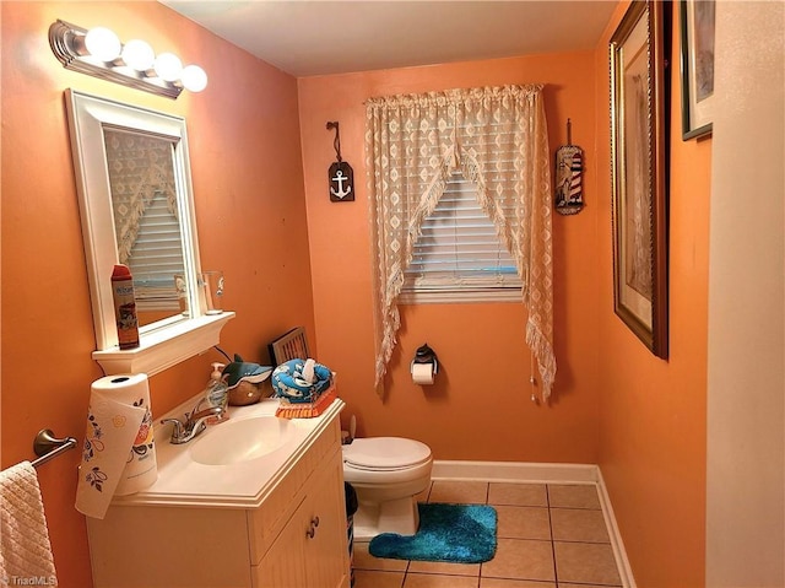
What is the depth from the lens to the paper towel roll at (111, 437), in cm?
152.1
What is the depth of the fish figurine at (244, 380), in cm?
225.6
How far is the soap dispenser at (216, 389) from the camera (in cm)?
209.6
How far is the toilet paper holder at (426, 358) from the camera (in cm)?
322.7
